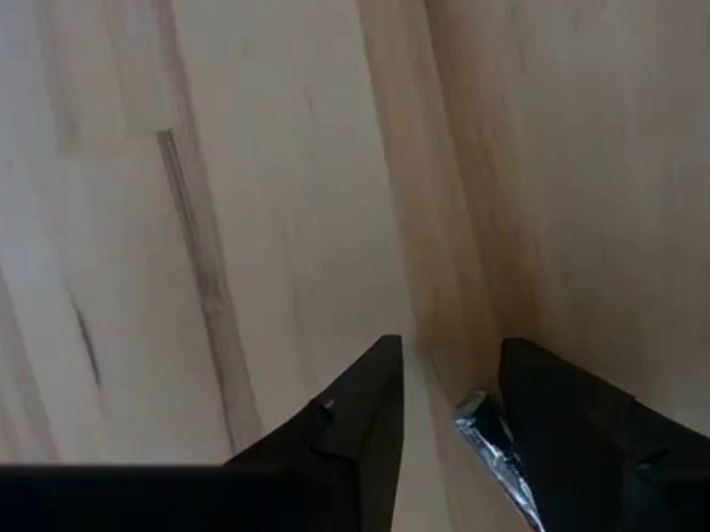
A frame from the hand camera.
Tell me how far into the scene the point at (372, 336) sits, measured from the camera. A rough figure will do. Tell me briefly.

Depth: 0.11 m.

Need depth of the silvery battery at pixel (486, 443) from the camera. A rough figure will do. Tell me briefly.

About 0.10 m.

Find the distance between the point at (567, 49) and the camera. A rough figure will do. Tell me briefly.

Estimated at 0.09 m.

